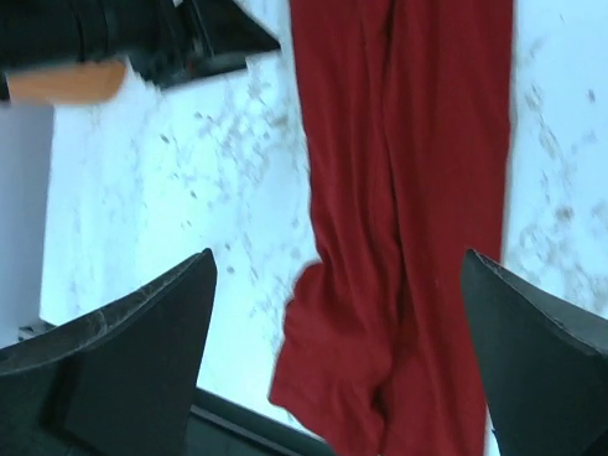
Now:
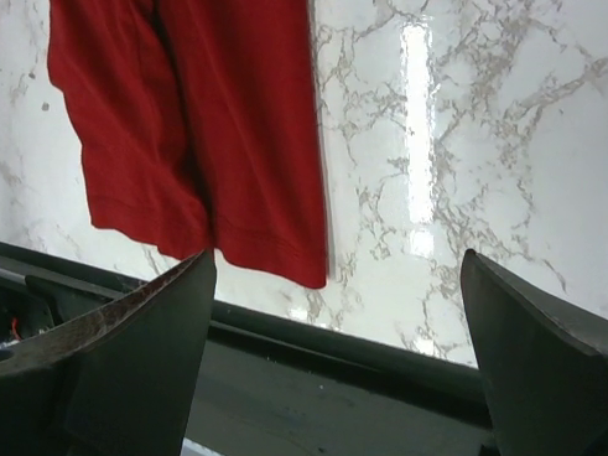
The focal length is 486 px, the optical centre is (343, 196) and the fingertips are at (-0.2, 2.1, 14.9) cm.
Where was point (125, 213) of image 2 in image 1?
[303, 400]
